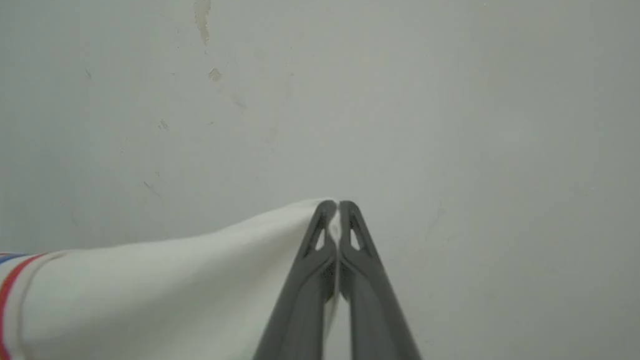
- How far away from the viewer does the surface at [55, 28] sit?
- It's about 16.9 in away.
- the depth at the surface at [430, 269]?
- Maybe 16.9 in.
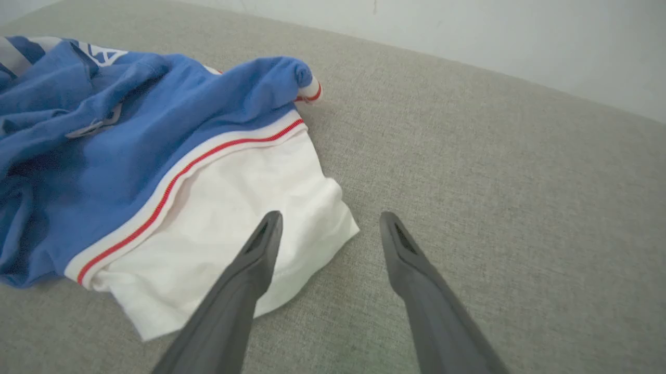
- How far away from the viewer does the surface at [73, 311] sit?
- It's about 5.5 in away.
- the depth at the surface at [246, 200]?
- Maybe 6.2 in.
